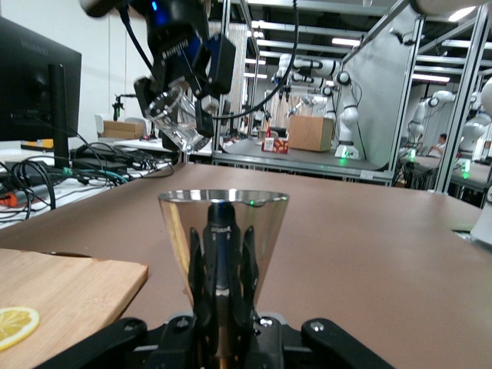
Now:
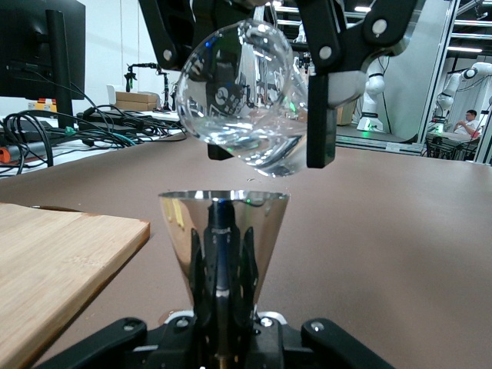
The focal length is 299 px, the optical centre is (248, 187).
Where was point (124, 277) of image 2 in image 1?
[132, 312]
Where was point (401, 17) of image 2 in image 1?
moved
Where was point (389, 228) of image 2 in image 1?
[344, 262]
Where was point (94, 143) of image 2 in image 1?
[89, 181]
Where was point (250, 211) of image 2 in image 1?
moved
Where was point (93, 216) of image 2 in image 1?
[102, 261]
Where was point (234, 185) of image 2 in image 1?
hidden
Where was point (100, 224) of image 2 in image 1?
[108, 268]
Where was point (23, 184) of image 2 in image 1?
[33, 230]
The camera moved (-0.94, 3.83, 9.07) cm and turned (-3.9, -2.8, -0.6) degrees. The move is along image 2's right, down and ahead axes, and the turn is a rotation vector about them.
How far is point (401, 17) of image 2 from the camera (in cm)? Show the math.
Match in image 1: it moved, so can't triangulate
Depth ~ 13.2 cm
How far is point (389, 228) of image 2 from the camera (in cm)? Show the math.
Match in image 1: (344, 262)
Lens distortion: small
Corrected for the turn = (344, 262) rotated by (3.9, 2.8, 0.6) degrees = (358, 243)
Disparity in x = 358 - 389 = -31 px
Pixels from centre = 358 - 248 = 110 px
Depth = (focal length * move right - pixels from centre * move ahead) / disparity = (299 * (-0.94) - 110 * 9.07) / (-31) = (-281.06 - 997.7) / (-31) = -1278.76 / (-31) = 41.3 cm
